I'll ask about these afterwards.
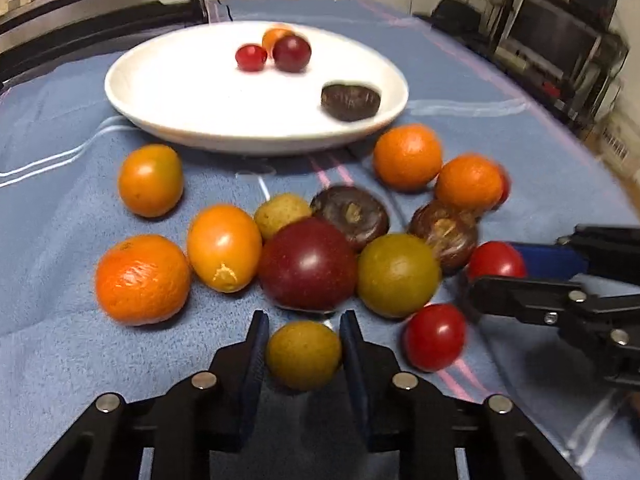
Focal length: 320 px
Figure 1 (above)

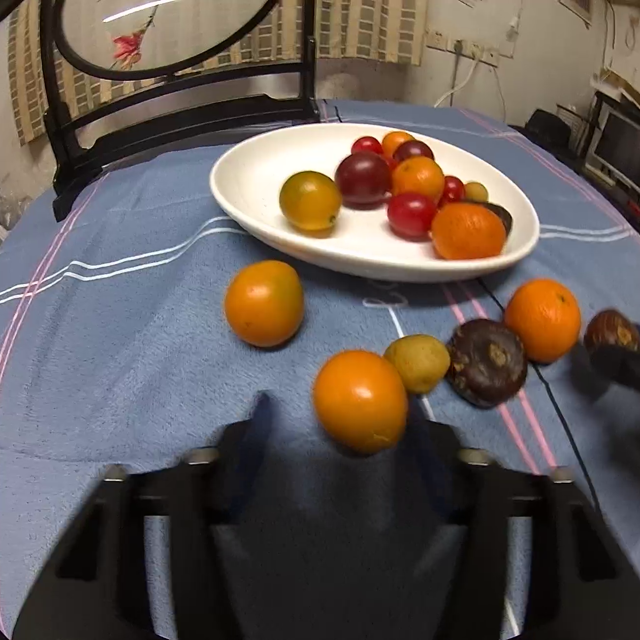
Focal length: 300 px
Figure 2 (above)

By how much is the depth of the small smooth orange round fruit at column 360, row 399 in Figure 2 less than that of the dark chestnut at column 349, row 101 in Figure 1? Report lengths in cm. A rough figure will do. 12
